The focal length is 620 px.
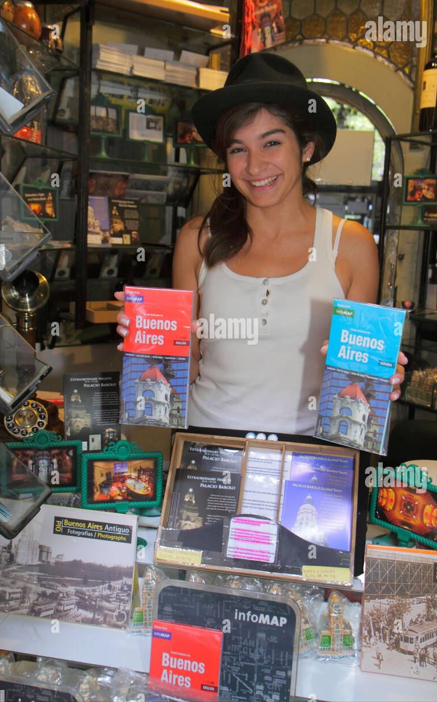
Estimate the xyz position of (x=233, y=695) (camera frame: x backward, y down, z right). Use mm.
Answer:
(-1114, 620, 28)

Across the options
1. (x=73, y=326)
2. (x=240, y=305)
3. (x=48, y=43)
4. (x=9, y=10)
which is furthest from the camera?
(x=73, y=326)

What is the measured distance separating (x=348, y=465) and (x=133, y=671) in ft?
1.92

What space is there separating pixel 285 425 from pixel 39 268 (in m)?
2.66

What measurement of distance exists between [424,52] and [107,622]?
429 cm

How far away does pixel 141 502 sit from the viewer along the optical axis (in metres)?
1.47

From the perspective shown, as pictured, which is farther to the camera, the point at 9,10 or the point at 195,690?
the point at 9,10

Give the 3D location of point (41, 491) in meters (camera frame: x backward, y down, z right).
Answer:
(-1.24, 0.28, -0.35)

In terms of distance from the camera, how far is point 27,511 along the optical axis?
1180mm

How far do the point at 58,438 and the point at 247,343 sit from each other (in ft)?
1.94

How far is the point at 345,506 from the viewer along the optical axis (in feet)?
4.13

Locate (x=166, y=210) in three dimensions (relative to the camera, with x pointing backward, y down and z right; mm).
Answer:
(-4840, -1094, -403)

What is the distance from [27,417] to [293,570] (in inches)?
33.7

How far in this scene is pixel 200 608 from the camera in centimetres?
115

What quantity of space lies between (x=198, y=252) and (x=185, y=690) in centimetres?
119

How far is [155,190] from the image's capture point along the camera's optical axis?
15.4ft

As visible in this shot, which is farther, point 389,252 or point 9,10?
point 389,252

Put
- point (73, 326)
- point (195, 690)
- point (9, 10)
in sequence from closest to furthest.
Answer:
1. point (195, 690)
2. point (9, 10)
3. point (73, 326)

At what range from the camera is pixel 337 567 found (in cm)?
118

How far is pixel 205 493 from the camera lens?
1.29 metres

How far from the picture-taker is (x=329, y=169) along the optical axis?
4.79 m

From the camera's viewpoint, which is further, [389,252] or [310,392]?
[389,252]

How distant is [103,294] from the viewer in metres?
4.50
